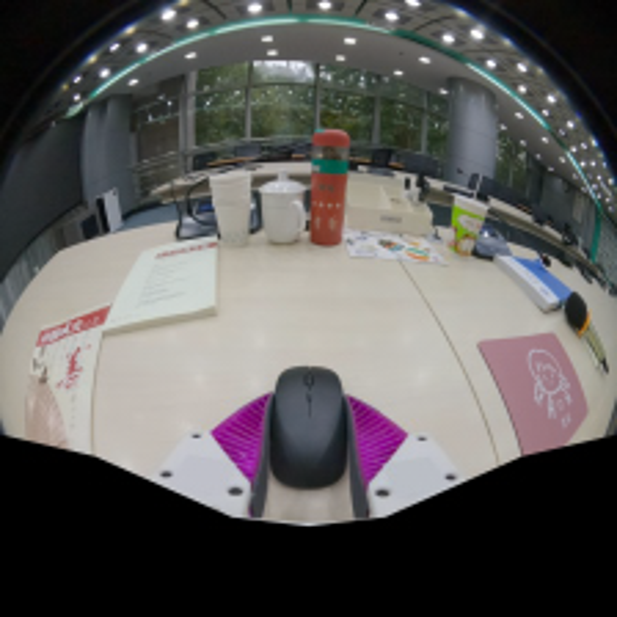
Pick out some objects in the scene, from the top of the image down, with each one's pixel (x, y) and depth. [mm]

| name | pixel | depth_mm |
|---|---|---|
| red bottle | [331, 147] | 341 |
| white lidded mug | [282, 199] | 383 |
| beige storage box | [370, 205] | 536 |
| white paper cup | [232, 221] | 410 |
| white paper booklet | [359, 243] | 468 |
| white paper booklet | [180, 279] | 333 |

